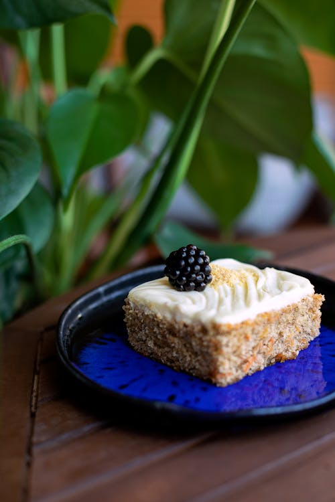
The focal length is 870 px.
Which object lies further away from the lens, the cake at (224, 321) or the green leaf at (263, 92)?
green leaf
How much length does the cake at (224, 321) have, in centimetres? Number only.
9.2
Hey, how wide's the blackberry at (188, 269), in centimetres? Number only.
2.3
